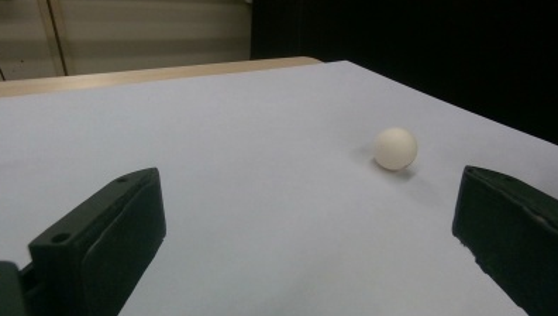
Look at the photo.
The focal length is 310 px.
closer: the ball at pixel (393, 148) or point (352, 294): point (352, 294)
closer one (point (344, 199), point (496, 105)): point (344, 199)
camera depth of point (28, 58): 119.5 centimetres
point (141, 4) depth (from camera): 135.5 centimetres
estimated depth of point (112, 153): 25.1 centimetres
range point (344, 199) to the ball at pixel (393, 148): 6.9 centimetres
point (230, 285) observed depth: 16.9 centimetres
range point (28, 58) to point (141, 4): 50.0 centimetres
